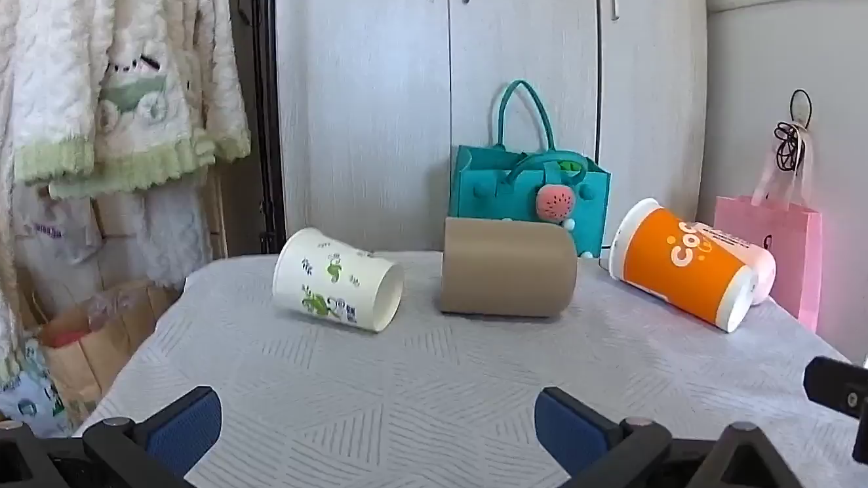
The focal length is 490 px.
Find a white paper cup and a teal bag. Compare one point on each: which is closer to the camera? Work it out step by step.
White paper cup: at (338, 281), depth ≈ 34.2 cm
Teal bag: at (528, 194), depth ≈ 81.3 cm
Depths: 34.2 < 81.3
Closer to the camera: white paper cup
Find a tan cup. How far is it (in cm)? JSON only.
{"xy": [507, 267], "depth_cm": 35.0}
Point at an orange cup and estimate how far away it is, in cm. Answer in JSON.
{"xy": [686, 266], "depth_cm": 35.5}
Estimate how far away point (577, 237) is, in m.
0.861
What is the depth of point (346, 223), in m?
1.017
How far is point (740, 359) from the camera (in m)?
0.299
